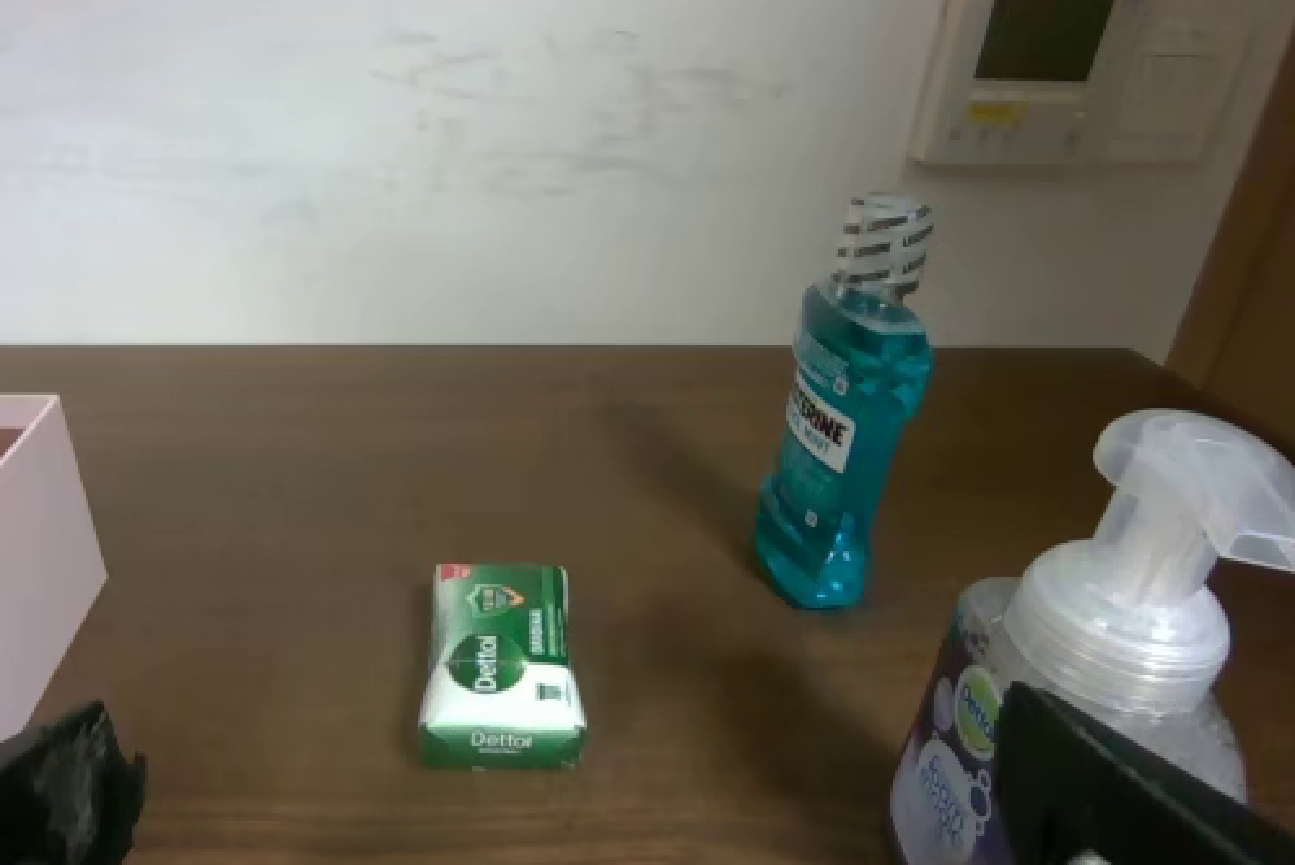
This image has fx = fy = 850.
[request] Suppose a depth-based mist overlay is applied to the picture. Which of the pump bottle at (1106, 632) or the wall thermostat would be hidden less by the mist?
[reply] the pump bottle
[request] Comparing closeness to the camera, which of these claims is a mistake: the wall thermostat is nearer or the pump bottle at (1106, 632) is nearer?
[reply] the wall thermostat is nearer
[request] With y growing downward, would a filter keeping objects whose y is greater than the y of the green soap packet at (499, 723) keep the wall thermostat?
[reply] no
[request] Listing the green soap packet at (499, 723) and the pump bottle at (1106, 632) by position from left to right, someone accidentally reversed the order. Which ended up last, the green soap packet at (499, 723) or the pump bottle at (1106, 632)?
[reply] the green soap packet
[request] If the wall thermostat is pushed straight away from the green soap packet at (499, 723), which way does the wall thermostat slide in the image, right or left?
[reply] right
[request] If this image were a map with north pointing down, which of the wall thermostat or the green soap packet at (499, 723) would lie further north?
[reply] the green soap packet
